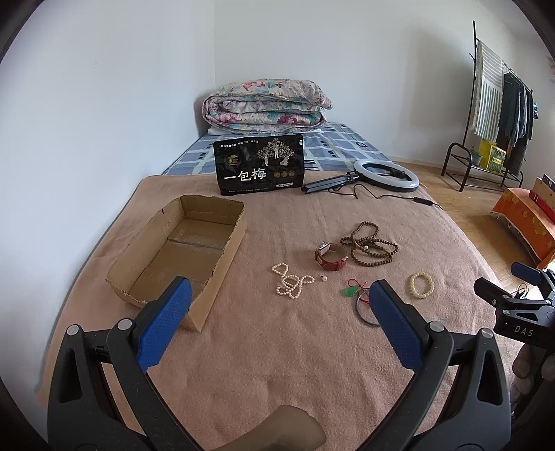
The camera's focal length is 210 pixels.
The distance between the lens and the pink blanket at x=278, y=364 is 23.0 cm.
The camera is separated from the spot at pixel x=207, y=177 by 64.4 cm.
Between the open cardboard box at x=180, y=250 and the spot at pixel x=129, y=145, the greater distance from the camera belongs to the spot at pixel x=129, y=145.
In this photo, of the spot at pixel x=107, y=142 and the spot at pixel x=198, y=145, the one closer to the camera is the spot at pixel x=107, y=142.
